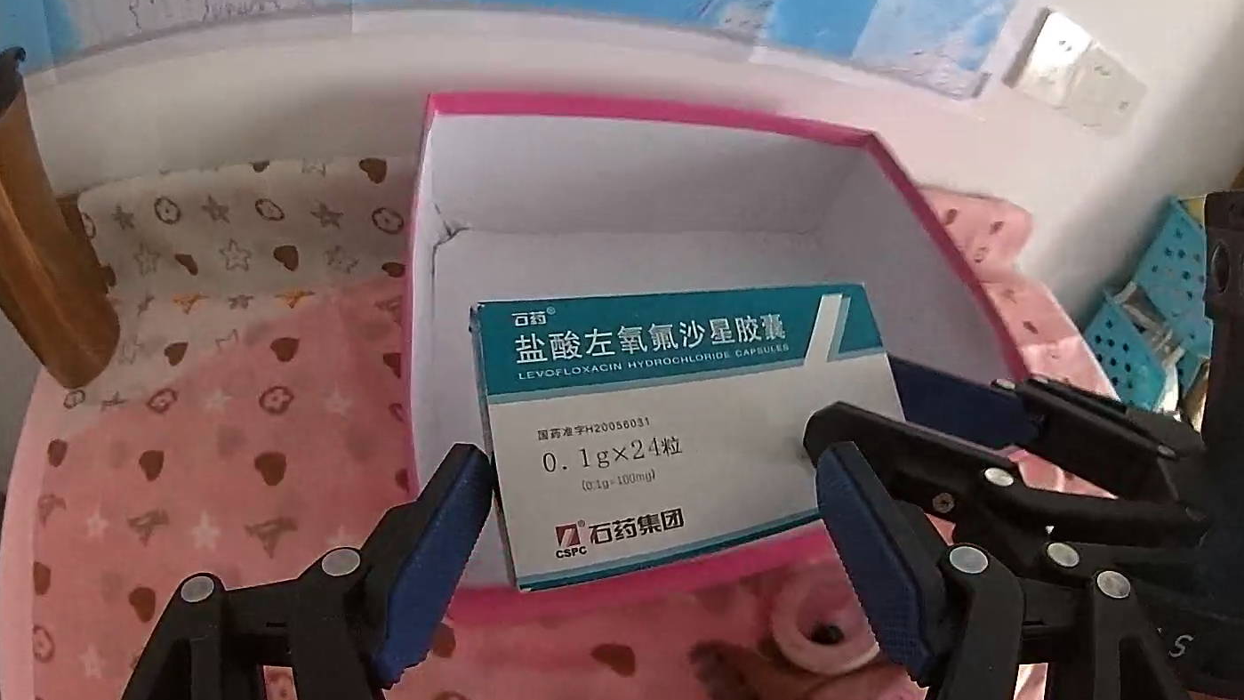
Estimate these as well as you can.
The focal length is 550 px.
**Question:** Estimate depth: the pink cloth at <251, 450>.
**Answer:** 21.8cm

**Question:** Estimate the camera's range to the blue basket at <1110, 338>.
**Answer:** 72.4cm

**Question:** I'd like the distance from the camera to the teal-and-white medicine box at <646, 426>.
**Answer:** 12.2cm

**Question:** What does the teal-and-white medicine box at <646, 426> measure across?
**Answer:** 6.3cm

